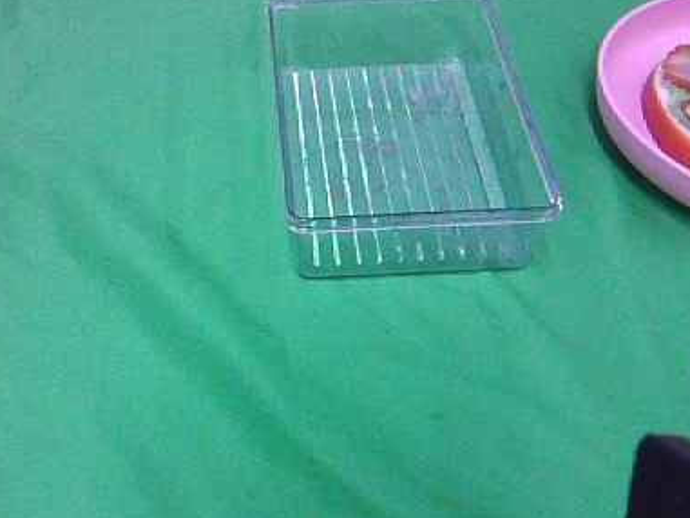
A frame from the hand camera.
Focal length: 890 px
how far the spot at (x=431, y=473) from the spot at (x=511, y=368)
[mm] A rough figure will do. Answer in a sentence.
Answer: The spot at (x=511, y=368) lies at a distance from the spot at (x=431, y=473) of about 70 millimeters.
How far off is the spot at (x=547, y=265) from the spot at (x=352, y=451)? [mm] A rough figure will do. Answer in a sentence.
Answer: Taking depth into account, the spot at (x=352, y=451) and the spot at (x=547, y=265) are 153 millimeters apart.
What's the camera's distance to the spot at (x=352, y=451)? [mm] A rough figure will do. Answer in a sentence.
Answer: The camera is separated from the spot at (x=352, y=451) by 399 millimeters.
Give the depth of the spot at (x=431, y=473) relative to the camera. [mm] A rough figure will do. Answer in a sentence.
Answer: Looking through the camera, the spot at (x=431, y=473) is about 395 millimeters away.
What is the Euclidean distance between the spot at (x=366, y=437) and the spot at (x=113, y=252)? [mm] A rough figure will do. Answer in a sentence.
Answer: The estimated distance from the spot at (x=113, y=252) to the spot at (x=366, y=437) is 168 millimeters.
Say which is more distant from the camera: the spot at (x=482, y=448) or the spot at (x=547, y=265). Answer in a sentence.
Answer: Checking the spot at (x=482, y=448) against the spot at (x=547, y=265), the farther from the camera turns out to be the spot at (x=547, y=265).
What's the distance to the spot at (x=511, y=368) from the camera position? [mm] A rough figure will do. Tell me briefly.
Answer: The spot at (x=511, y=368) sits 434 millimeters from the camera.
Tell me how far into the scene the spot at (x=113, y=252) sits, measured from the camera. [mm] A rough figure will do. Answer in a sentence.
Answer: The distance between the lens and the spot at (x=113, y=252) is 464 millimeters.
